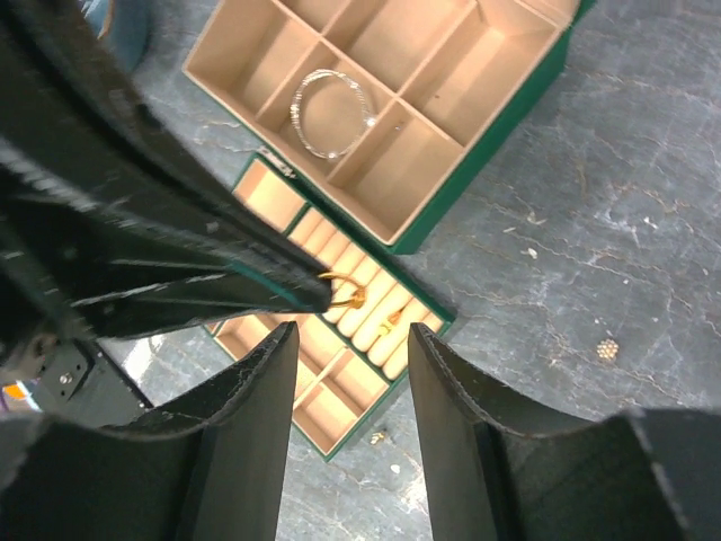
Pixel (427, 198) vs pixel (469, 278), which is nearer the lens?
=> pixel (427, 198)
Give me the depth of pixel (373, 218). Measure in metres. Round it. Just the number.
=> 0.35
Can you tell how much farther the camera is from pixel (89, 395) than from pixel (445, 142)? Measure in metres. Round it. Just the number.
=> 0.14
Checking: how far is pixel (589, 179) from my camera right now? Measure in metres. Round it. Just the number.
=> 0.30
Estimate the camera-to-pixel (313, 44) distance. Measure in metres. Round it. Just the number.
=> 0.33
